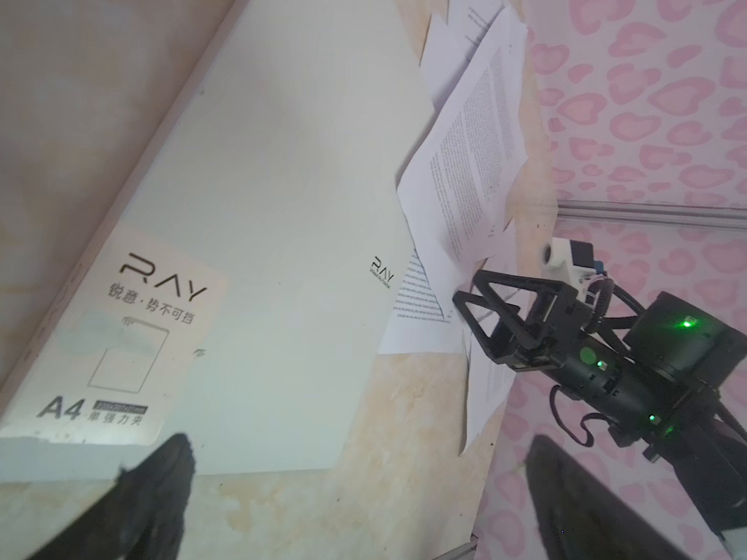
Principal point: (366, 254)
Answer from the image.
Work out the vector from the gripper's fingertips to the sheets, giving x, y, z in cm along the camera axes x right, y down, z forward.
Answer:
14.2, -17.4, 32.0
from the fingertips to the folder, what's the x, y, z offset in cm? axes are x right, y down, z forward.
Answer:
-4.7, -8.9, 11.3
